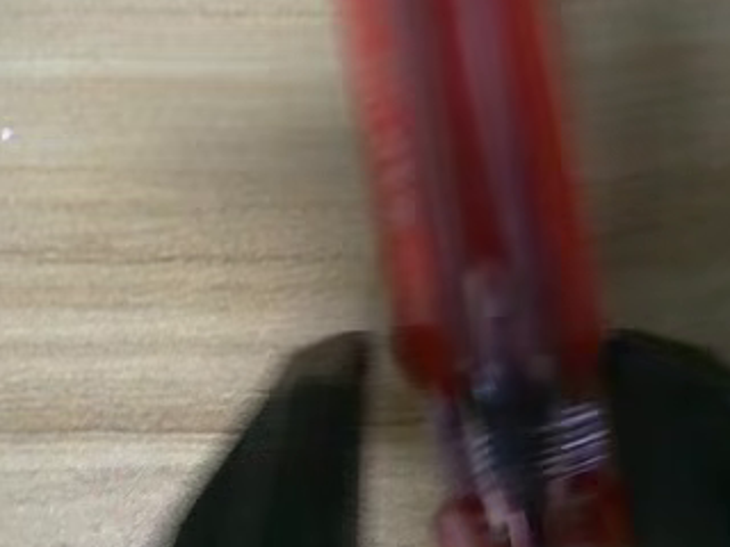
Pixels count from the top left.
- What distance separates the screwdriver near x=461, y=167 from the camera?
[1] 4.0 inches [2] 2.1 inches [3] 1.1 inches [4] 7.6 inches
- 1
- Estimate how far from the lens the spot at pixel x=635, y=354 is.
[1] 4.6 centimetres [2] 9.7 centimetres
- 2
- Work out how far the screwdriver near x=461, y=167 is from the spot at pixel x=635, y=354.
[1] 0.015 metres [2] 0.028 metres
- 2
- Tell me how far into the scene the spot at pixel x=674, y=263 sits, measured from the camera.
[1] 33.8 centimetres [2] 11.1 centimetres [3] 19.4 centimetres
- 2
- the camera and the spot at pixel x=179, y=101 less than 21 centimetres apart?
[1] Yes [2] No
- 1
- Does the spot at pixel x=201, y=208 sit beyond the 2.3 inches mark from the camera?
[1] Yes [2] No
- 1
